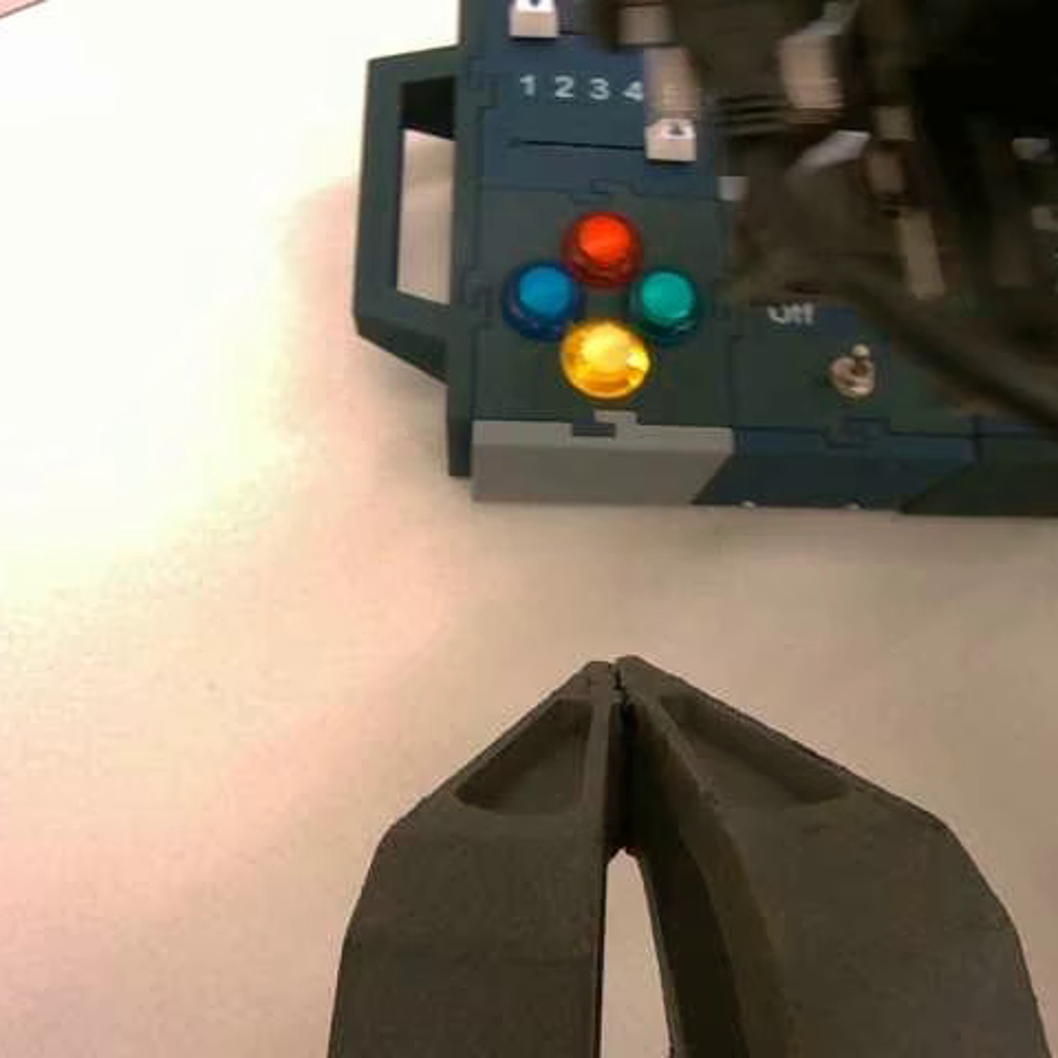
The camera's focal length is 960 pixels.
is the yellow button at (605, 351) over 5 cm wide
No.
How far from the camera would you say the orange-red button at (605, 241) is?
37.1 cm.
From this photo, how wide is the blue button at (545, 292)?
2.8 cm.
Determine the physical width of the orange-red button at (605, 241).
2.9 cm.
Depth estimate for the blue button at (545, 292), please.
36.4 cm.
